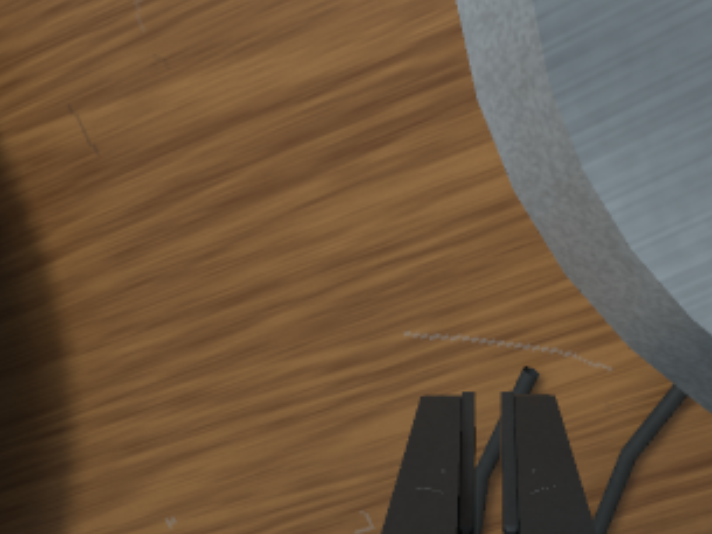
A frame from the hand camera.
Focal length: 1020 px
Measured from the camera, point (171, 213) is 20 cm away.
As for point (274, 390) and point (423, 54), the farther away is point (274, 390).
In this image, the depth of point (437, 96) is roughly 18 cm.
Point (129, 87) lies at roughly 20 cm from the camera.
The depth of point (250, 355) is 20 cm.
Measured from the camera, point (603, 458) is 19 cm away.
